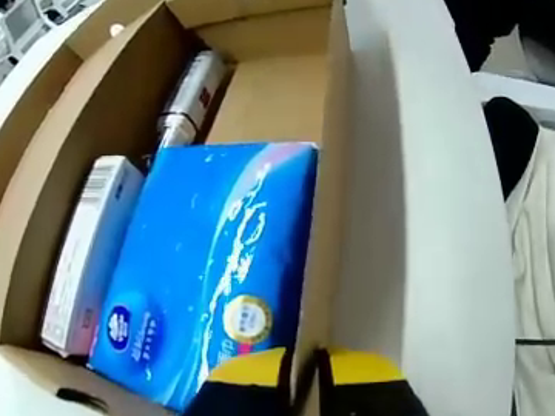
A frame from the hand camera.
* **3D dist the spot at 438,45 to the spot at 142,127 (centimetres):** 27.0
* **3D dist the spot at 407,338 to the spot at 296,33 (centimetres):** 24.7
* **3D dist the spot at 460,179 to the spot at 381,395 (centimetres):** 16.2
